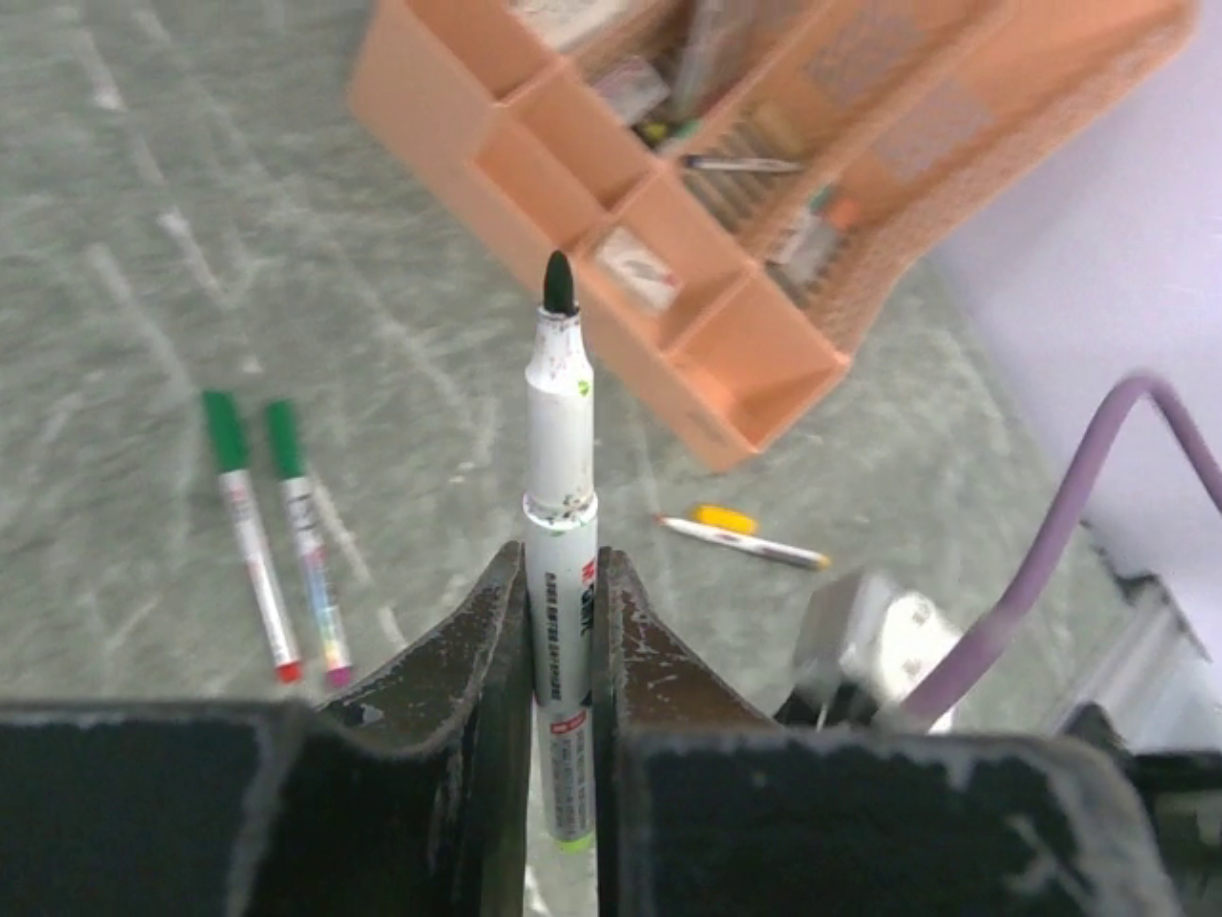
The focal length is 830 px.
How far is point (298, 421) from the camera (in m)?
0.412
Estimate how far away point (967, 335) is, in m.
0.751
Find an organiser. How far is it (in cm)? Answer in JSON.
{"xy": [718, 335], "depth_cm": 53.9}
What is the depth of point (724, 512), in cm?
52.4
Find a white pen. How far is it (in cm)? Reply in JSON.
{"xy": [560, 497], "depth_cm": 10.4}
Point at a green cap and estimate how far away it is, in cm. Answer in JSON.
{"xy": [230, 444], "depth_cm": 38.3}
